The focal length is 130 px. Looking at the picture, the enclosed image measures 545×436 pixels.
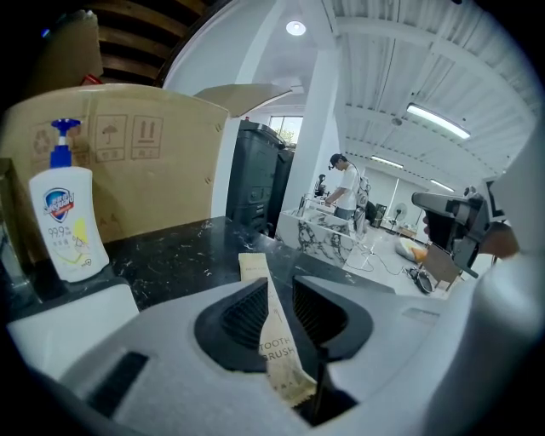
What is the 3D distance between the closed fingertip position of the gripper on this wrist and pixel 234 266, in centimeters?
13.0

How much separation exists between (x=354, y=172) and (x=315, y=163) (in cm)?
82.4

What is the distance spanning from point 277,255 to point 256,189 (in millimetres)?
761

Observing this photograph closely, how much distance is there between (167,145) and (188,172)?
7.1 cm

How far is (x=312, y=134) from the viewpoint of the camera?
3.452 ft

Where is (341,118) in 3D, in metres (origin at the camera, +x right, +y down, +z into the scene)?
(1.530, -2.255, 2.351)

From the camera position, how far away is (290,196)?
1265 mm

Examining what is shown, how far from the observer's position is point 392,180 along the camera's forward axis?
13.502 ft

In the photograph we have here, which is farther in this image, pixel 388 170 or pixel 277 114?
pixel 277 114

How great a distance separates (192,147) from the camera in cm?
21.0

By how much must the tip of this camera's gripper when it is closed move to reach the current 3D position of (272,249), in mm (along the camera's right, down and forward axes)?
(-14, 21, 175)

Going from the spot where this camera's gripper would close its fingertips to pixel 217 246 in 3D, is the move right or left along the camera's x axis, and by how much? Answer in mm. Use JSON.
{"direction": "left", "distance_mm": 125}

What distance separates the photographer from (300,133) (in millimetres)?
1101

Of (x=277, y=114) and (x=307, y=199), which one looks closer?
(x=307, y=199)

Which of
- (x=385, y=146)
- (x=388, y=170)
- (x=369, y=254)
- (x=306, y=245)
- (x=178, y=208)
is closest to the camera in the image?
(x=178, y=208)

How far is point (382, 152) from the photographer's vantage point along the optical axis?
320.9 cm

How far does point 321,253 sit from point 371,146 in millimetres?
4663

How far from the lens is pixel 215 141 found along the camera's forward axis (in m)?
0.243

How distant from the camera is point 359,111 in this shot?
76.57 inches

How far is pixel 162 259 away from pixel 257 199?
859 millimetres

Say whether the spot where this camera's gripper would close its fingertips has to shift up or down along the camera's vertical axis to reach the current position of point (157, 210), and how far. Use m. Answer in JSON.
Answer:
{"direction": "up", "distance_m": 0.065}

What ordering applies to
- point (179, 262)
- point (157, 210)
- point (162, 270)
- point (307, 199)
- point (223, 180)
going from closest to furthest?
point (162, 270) → point (179, 262) → point (157, 210) → point (223, 180) → point (307, 199)

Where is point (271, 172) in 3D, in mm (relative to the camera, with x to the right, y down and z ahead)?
(-37, -378, 1070)

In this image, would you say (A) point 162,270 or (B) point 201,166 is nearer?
(A) point 162,270

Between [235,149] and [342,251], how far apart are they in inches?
35.59

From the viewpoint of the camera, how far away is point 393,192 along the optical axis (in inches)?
164.85

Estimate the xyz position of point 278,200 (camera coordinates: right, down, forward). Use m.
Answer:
(0.039, -0.183, 1.472)
